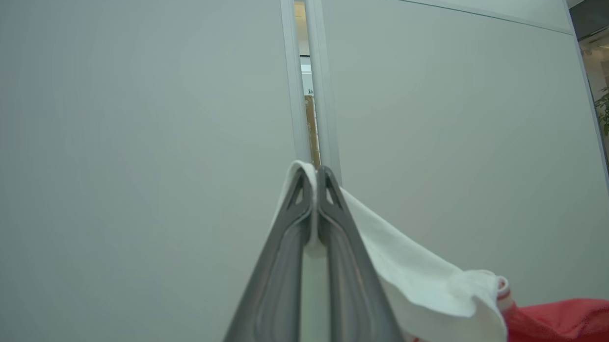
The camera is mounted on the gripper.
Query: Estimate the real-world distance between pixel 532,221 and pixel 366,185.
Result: Approx. 44.5 centimetres
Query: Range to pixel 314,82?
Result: Approx. 47.1 centimetres
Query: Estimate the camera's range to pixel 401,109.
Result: Approx. 50.3 centimetres
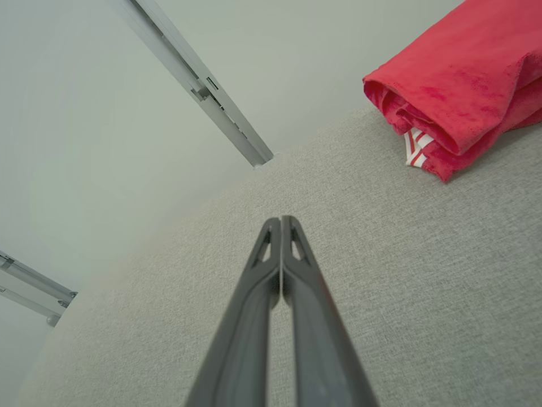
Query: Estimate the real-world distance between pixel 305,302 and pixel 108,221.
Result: Approx. 105.2 centimetres
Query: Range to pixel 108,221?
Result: Approx. 95.3 centimetres
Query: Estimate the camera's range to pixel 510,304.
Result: Approx. 14.9 centimetres
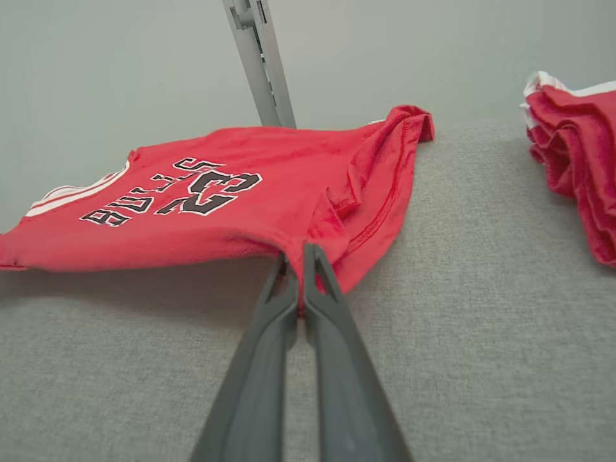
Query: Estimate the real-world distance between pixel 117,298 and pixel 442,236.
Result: Approx. 22.6 centimetres
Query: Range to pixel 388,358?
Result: Approx. 15.3 centimetres
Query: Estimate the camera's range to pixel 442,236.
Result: Approx. 20.4 centimetres
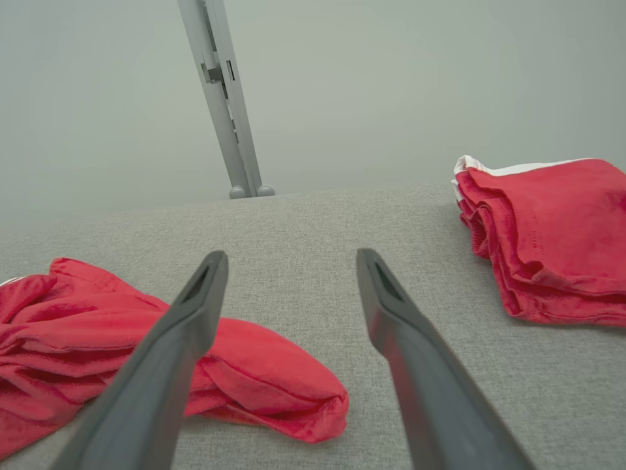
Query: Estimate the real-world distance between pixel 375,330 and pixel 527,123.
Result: Approx. 70.4 centimetres
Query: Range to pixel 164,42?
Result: Approx. 56.9 centimetres
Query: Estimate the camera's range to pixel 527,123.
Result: Approx. 63.2 centimetres
